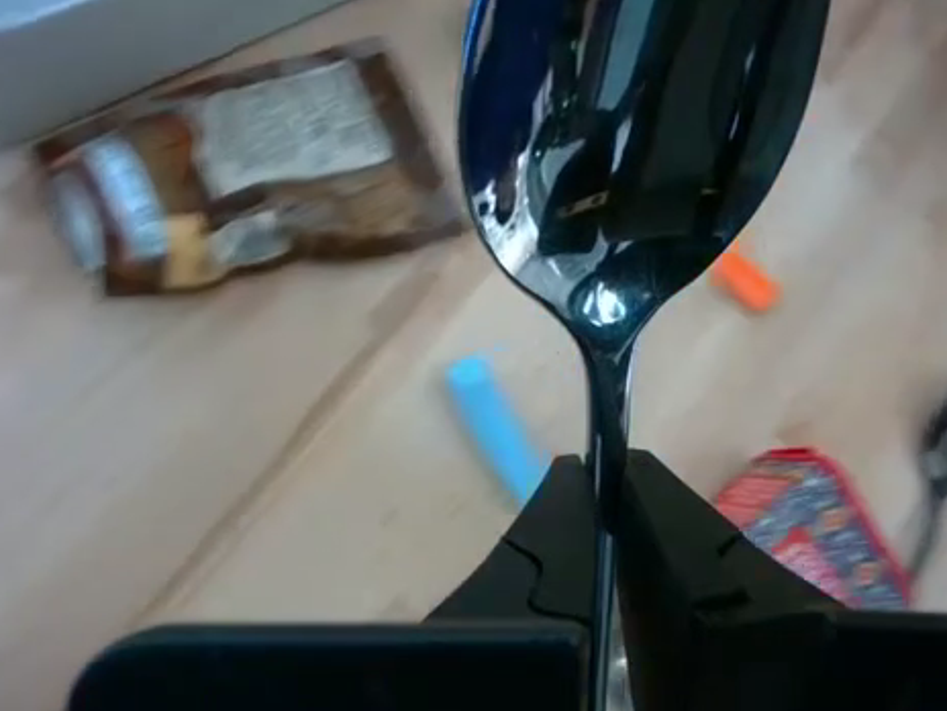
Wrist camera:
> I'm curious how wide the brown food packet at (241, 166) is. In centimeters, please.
approx. 6.8 centimeters
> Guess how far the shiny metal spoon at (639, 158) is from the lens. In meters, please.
approx. 0.090 meters
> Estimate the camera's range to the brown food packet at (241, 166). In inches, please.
approx. 8.3 inches
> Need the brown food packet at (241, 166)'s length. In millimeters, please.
approx. 118 millimeters
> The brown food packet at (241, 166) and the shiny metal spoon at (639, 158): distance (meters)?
approx. 0.167 meters
